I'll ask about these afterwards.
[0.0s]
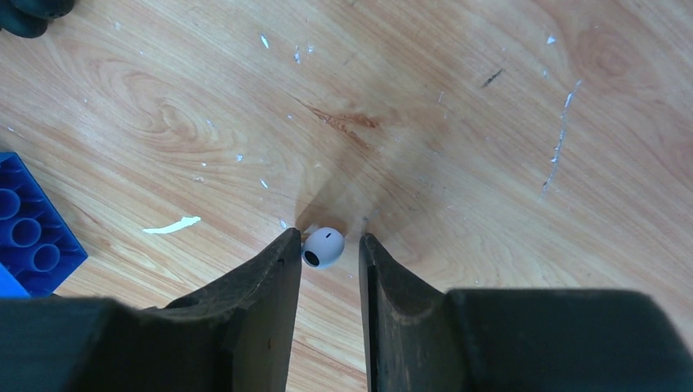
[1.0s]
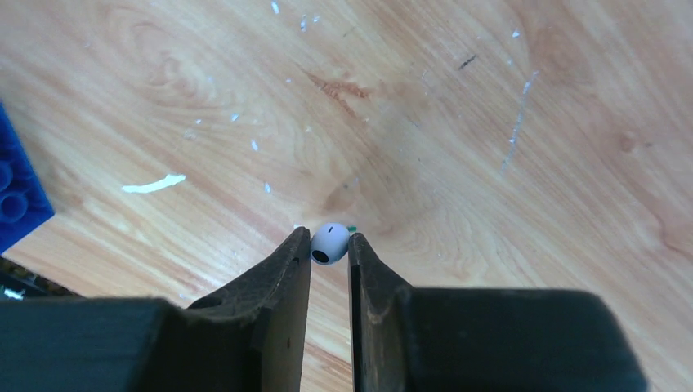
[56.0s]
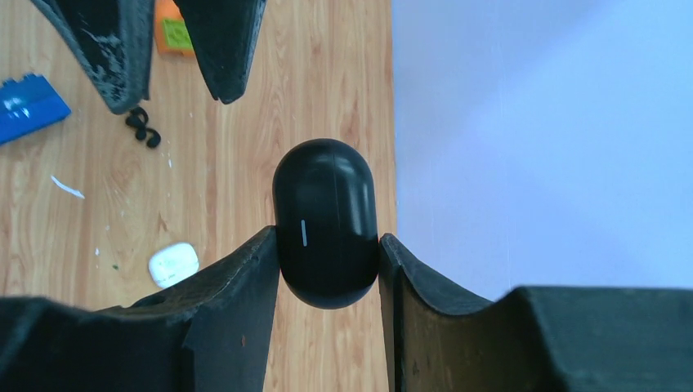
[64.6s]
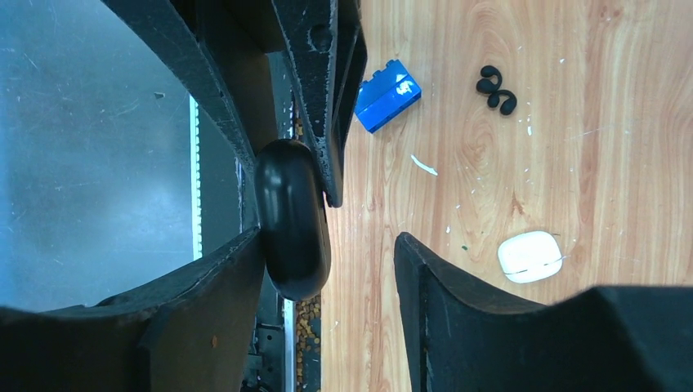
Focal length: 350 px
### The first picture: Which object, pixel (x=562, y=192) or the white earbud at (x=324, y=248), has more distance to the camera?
the white earbud at (x=324, y=248)

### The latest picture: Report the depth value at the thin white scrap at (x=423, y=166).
approximately 14.4 inches

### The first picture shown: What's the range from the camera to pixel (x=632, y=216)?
approximately 4.9 inches

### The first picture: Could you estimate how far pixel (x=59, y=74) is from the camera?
approximately 4.9 inches

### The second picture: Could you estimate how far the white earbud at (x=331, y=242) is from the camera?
approximately 5.5 inches

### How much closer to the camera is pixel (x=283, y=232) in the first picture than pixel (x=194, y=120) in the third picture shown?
11.9 inches

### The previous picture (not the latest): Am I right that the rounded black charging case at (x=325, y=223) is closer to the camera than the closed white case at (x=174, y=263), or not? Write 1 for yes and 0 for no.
1

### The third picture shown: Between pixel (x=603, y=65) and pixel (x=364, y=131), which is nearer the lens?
pixel (x=603, y=65)

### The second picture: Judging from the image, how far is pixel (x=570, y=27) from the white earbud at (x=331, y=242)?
approximately 4.4 inches

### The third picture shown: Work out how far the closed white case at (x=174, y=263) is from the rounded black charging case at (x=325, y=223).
approximately 13.5 inches

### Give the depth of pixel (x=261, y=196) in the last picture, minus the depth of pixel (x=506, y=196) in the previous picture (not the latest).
-19.8 inches

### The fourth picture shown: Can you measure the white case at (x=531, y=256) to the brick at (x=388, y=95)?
approximately 8.0 inches

